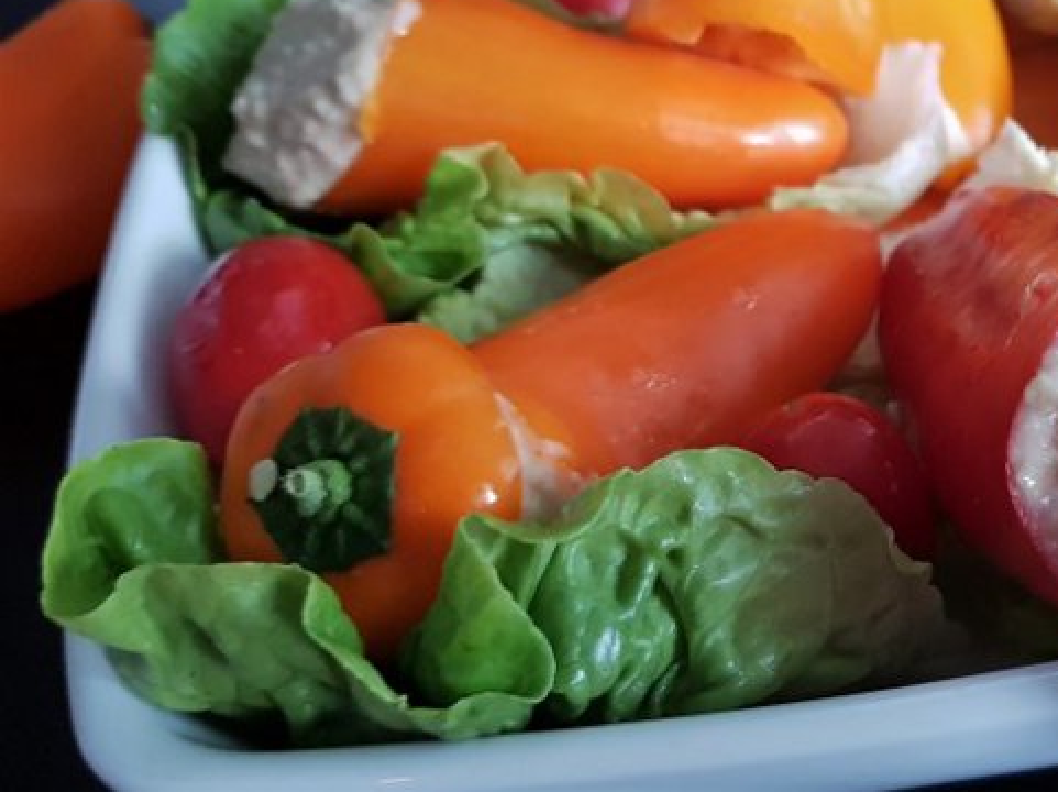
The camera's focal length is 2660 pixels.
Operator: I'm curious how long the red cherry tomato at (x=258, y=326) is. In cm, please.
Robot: ~2.9 cm
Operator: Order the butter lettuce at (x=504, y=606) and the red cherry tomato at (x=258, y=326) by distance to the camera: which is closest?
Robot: the butter lettuce
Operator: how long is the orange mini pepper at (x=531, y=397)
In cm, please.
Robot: ~8.5 cm
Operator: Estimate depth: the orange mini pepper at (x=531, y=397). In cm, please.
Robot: ~32.7 cm
